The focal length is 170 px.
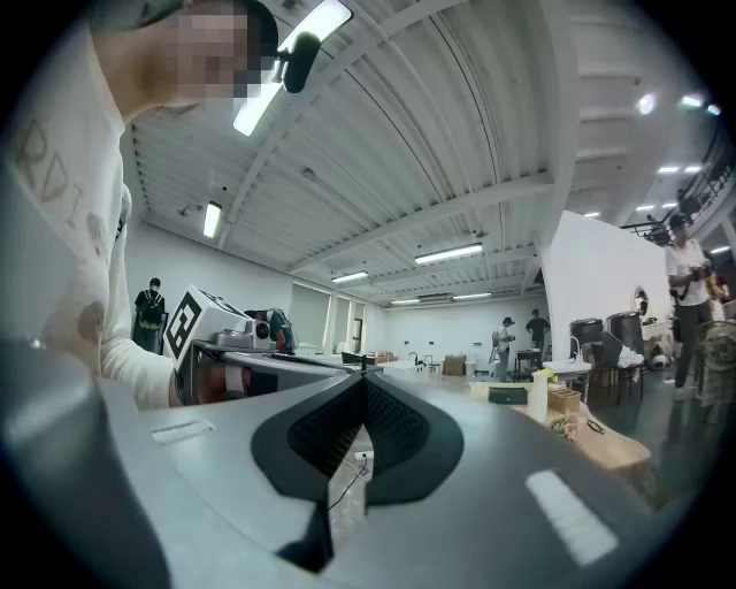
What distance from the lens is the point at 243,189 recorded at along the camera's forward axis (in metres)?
1.847

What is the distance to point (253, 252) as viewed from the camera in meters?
3.893

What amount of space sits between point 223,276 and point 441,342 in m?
6.469

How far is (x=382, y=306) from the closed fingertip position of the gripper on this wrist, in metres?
5.767

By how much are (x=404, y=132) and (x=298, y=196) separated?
5.192ft

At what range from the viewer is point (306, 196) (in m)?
2.161

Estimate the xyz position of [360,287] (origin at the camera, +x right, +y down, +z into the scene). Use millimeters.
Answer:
(-192, -86, 5454)

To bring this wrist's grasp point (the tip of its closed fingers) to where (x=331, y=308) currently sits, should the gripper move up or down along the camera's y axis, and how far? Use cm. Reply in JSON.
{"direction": "down", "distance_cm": 57.0}

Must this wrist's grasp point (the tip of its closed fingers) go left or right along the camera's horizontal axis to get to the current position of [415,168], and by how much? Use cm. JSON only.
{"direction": "right", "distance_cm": 55.0}

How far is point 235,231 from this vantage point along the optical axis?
2.965 meters

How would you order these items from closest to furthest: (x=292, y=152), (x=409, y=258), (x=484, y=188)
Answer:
(x=292, y=152) < (x=484, y=188) < (x=409, y=258)

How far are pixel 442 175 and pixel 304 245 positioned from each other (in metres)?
2.904

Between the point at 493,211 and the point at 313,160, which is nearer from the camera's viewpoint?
the point at 313,160

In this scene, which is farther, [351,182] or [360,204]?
[360,204]

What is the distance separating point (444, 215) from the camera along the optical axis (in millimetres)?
2058

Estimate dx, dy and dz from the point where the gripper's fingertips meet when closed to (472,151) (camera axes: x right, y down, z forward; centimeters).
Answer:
(107.0, -145.0, 120.5)

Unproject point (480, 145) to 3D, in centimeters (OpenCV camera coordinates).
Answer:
(111.5, -141.8, 122.6)

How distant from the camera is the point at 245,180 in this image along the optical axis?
1.703m

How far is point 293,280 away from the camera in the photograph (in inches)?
195.69

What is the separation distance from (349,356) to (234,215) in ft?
14.231

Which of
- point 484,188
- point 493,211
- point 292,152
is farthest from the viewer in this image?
point 493,211

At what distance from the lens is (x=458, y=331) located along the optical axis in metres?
5.026

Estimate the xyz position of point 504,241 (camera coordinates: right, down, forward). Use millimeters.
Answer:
(2577, -912, 2690)

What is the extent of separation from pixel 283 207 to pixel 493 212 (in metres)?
3.152

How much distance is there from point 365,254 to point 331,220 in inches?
50.82

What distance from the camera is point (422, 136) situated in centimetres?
127.5

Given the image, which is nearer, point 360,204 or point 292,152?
point 292,152
